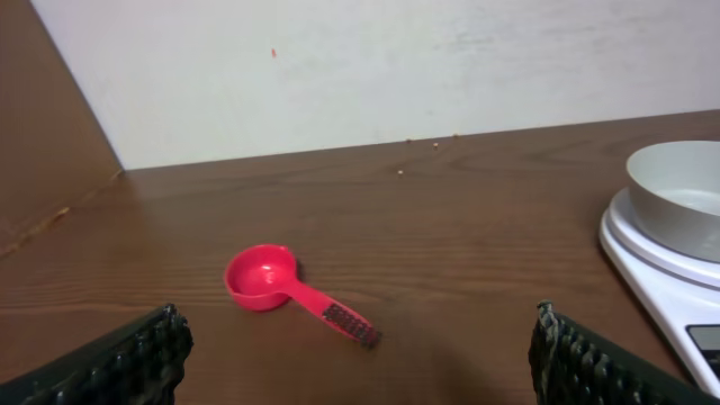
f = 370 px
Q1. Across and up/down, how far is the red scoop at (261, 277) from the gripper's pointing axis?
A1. 9.8 cm to the left and 14.9 cm down

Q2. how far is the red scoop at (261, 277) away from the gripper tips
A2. 28.0 cm

